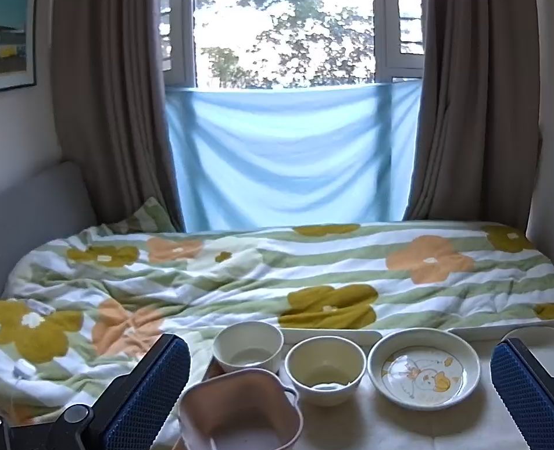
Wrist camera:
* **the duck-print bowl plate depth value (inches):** 22
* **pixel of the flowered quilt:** 284,282
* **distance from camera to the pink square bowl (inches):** 20
